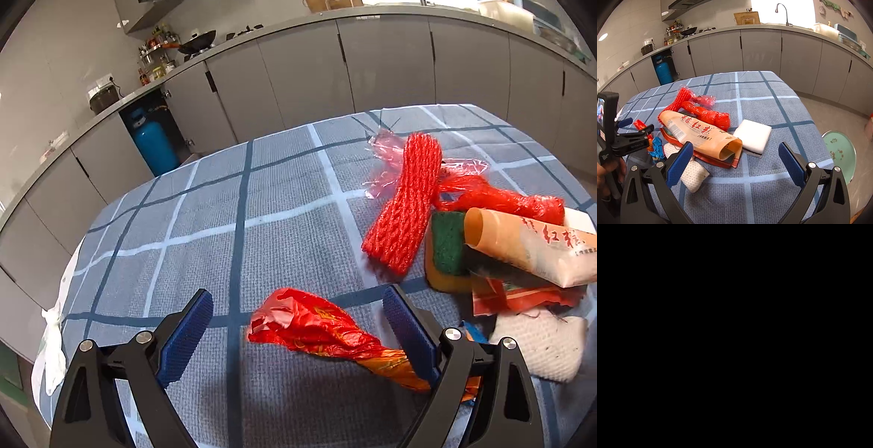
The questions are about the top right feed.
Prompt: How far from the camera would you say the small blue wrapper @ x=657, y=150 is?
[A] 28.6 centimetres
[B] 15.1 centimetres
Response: [B] 15.1 centimetres

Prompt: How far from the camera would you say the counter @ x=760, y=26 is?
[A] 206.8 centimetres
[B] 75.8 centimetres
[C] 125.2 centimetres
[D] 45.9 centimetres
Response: [B] 75.8 centimetres

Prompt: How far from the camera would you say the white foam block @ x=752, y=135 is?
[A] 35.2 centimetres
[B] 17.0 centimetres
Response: [B] 17.0 centimetres

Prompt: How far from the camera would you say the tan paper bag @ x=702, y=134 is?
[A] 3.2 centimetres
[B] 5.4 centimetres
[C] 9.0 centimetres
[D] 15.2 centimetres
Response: [D] 15.2 centimetres

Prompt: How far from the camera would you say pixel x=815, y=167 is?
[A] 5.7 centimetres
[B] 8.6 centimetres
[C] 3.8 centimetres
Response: [A] 5.7 centimetres

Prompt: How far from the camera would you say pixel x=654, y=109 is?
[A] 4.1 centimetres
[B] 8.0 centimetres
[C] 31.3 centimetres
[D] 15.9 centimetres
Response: [C] 31.3 centimetres

